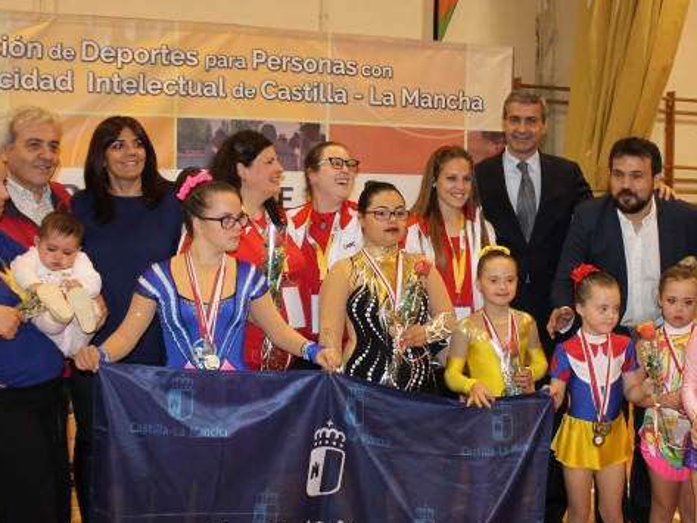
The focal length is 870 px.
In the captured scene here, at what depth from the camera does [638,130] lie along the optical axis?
657 centimetres

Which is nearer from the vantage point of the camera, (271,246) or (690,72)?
(271,246)

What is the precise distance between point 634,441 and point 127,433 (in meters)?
2.66

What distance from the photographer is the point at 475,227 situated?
3799 millimetres

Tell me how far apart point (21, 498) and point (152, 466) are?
1.35 feet

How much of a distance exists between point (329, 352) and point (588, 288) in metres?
1.10

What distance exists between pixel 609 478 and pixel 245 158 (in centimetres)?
197

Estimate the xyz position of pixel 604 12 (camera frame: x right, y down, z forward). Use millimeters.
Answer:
(2019, -1964, 6746)

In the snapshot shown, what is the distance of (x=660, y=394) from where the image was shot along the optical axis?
11.0 feet

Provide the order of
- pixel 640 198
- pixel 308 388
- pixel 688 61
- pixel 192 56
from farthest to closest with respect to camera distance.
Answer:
pixel 688 61 > pixel 192 56 > pixel 640 198 > pixel 308 388

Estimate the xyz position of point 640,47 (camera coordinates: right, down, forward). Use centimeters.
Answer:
(222, -163, 650)

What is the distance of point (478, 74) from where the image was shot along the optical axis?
6.03 meters

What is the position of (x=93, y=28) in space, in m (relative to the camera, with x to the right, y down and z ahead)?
(-1.51, -1.39, 5.32)

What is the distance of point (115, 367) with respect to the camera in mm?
2993

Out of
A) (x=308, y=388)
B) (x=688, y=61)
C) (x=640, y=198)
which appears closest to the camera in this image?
(x=308, y=388)

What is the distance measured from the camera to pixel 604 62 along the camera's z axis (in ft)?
22.0

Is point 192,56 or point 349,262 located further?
point 192,56

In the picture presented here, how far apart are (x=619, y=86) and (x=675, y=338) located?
3.63m

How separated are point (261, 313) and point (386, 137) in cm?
297

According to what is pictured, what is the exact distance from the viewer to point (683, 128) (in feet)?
25.6

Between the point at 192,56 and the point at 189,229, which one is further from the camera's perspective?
the point at 192,56

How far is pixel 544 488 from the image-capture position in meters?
3.14

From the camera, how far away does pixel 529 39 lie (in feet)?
23.8
